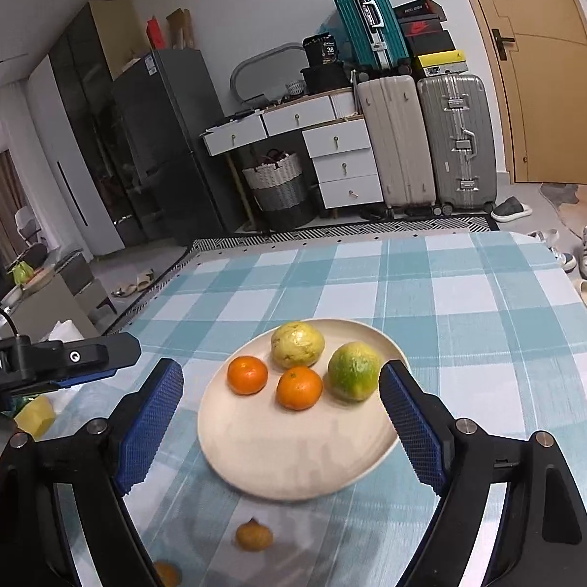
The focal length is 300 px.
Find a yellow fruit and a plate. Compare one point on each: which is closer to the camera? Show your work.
Yellow fruit: pixel (298, 343), depth ≈ 28.2 cm
Plate: pixel (268, 450), depth ≈ 23.7 cm
Compare the depths: 23.7 < 28.2
Answer: plate
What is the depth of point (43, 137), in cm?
216.3
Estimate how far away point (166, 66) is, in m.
1.439
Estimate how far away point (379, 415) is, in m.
0.231
